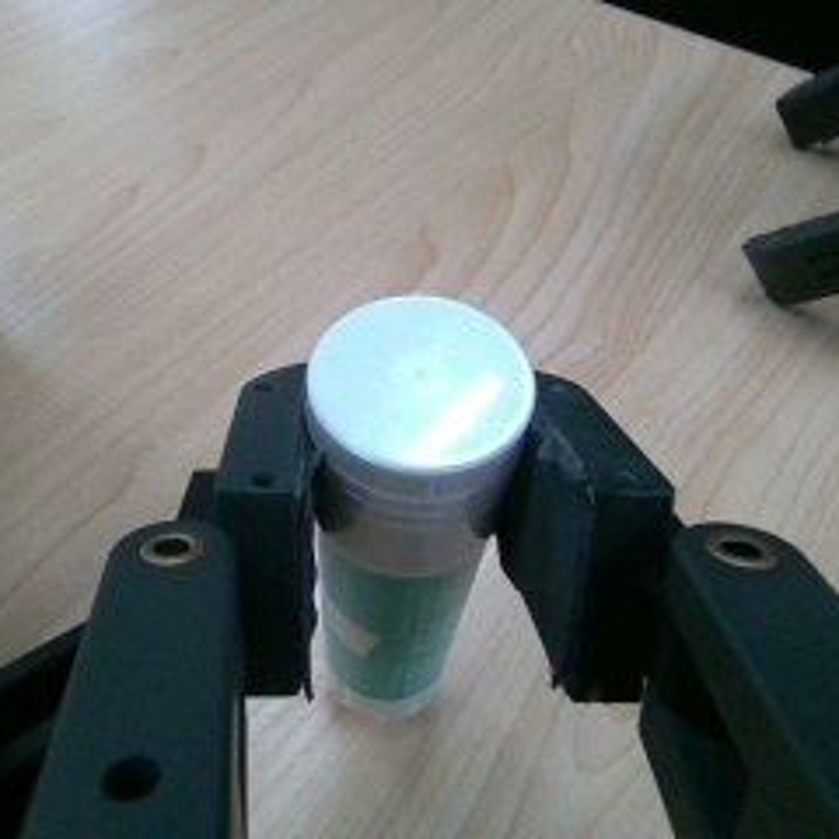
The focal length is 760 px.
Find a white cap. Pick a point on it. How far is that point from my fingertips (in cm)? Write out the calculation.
Where the fingertips would meet: at (400, 433), depth ≈ 11.2 cm
White cap: at (417, 463), depth ≈ 8.2 cm
Forward = object depth - fingertip depth = 8.2 - 11.2 = -3.0 cm
Right of the fingertips ≈ -0.1 cm
Down from the fingertips ≈ 0.3 cm
Total distance = √(forward² + right² + down²) = √((-3.0)² + (-0.1)² + 0.3²) = 3.0 cm
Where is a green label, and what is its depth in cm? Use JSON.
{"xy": [389, 617], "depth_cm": 11.0}
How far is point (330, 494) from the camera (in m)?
0.09
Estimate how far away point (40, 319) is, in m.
0.24
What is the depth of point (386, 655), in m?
0.13
